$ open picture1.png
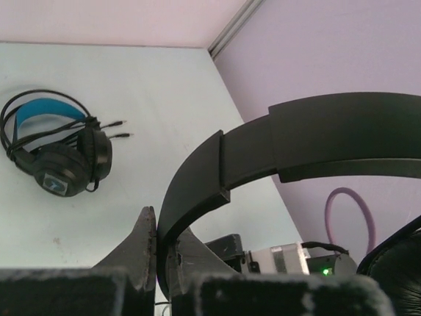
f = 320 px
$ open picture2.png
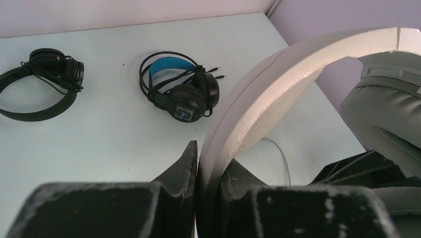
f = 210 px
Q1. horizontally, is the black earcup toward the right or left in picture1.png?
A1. Left

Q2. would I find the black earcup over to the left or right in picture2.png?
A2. Left

